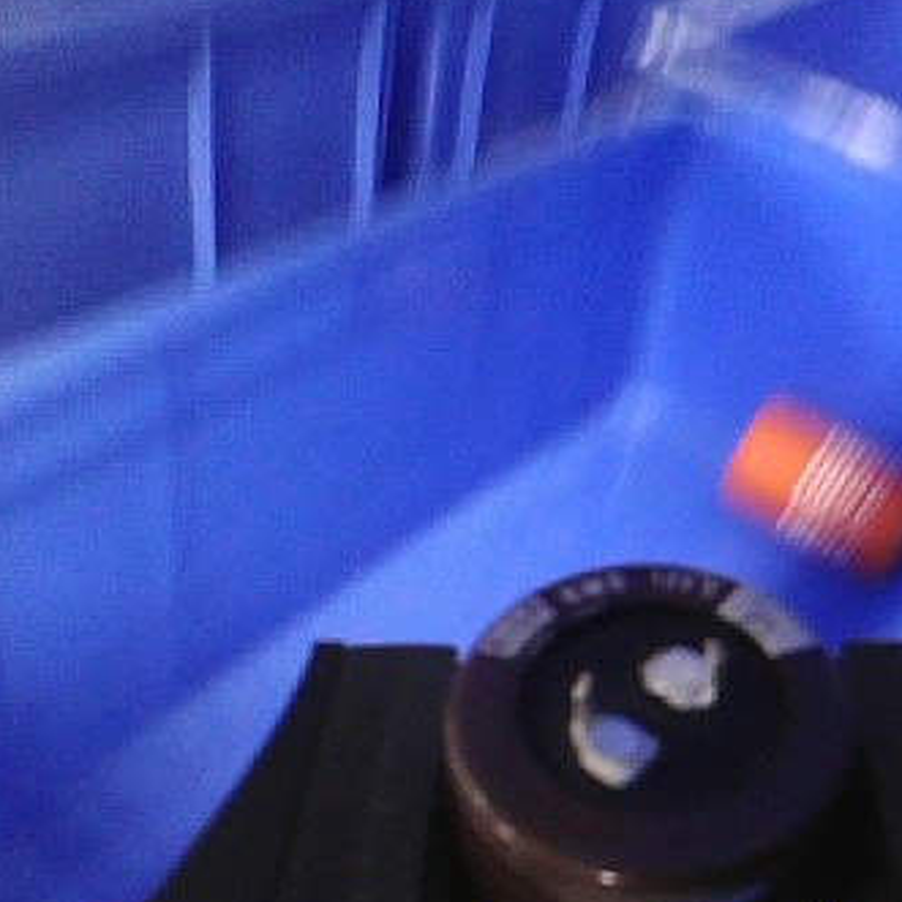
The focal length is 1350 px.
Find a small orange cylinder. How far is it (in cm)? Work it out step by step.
Pixel: (824, 486)
Opposite edges: (799, 546), (860, 436)
Apparent size = √((860 − 799)² + (546 − 436)²) = 126 px
Real size ≈ 5.3 cm
Distance from the camera = focal length × real size / apparent size = 1350 × 5.3 / 126 = 56.8 cm
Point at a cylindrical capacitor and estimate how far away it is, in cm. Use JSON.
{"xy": [641, 761], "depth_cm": 9.4}
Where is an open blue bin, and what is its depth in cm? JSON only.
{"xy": [183, 502], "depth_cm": 39.9}
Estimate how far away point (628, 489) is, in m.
0.57
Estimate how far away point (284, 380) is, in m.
0.42
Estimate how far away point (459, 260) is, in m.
0.48
